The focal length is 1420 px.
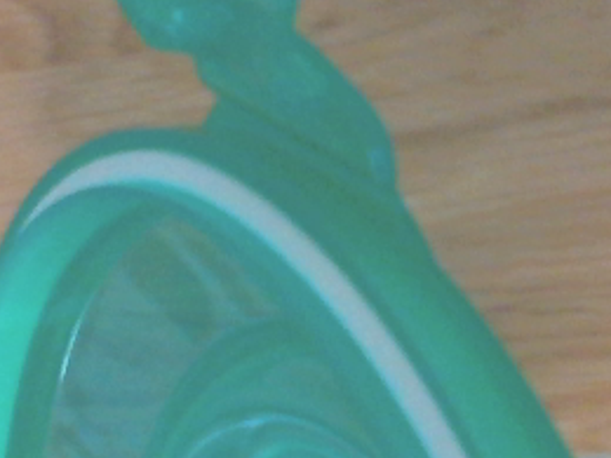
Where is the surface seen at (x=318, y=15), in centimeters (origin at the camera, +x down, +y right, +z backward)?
(-3.8, 0.2, -25.6)

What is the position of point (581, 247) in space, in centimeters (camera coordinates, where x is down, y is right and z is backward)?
(0.3, 4.4, -22.9)

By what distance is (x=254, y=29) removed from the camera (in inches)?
10.40

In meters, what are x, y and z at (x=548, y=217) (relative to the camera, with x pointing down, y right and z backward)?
(-0.002, 0.039, -0.232)

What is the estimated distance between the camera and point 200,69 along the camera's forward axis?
0.27 meters

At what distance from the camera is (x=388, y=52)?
0.25 metres

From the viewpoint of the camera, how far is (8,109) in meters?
0.30

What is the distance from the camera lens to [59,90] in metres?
0.29

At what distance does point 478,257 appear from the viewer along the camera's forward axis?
9.40 inches

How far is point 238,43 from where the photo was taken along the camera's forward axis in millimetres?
266

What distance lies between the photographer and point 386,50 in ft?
0.82

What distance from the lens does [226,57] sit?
10.56 inches
